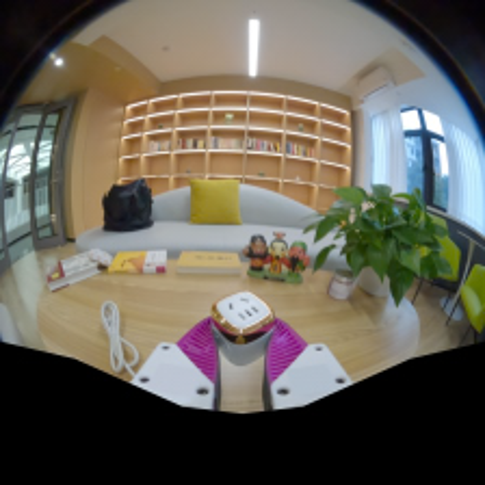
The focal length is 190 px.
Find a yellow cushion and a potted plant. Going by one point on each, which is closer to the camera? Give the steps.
Yellow cushion: pixel (211, 200), depth ≈ 140.0 cm
Potted plant: pixel (382, 232), depth ≈ 36.8 cm
Comparison: 36.8 < 140.0
Closer to the camera: potted plant
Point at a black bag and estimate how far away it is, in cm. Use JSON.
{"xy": [126, 208], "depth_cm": 102.9}
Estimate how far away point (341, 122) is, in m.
2.48
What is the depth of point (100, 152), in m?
1.88
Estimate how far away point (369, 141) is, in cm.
227.1
